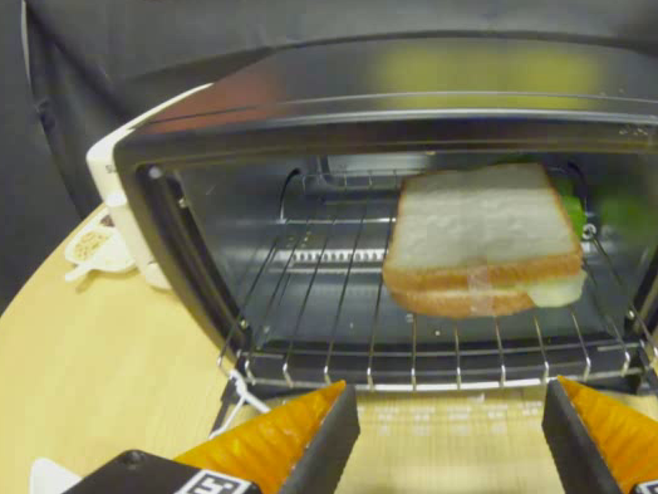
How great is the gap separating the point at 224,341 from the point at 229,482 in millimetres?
137

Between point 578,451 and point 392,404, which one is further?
point 392,404

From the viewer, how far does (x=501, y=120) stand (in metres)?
0.105

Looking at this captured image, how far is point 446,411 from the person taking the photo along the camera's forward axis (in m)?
0.213

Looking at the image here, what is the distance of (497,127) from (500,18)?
0.479 m

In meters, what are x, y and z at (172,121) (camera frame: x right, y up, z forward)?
(-0.066, 0.055, 0.151)

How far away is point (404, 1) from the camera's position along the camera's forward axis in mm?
453

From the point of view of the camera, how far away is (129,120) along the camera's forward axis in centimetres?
63.6

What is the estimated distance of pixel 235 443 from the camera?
10.7 centimetres

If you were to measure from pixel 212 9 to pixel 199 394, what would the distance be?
1.875 ft

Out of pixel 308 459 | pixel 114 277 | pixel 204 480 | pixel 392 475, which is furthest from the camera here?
pixel 114 277

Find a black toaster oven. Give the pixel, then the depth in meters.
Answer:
(447, 131), 0.110 meters

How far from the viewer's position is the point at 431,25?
0.461 metres

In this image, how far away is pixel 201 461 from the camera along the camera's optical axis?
0.312 ft

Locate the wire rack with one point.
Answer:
(347, 326)

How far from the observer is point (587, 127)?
0.098 meters

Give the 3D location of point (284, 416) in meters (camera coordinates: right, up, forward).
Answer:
(-0.018, -0.063, 0.126)

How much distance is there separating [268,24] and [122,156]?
1.573ft

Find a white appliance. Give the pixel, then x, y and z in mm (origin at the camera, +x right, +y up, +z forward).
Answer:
[111, 200], at (-190, 42, 314)

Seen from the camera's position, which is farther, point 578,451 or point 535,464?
point 535,464
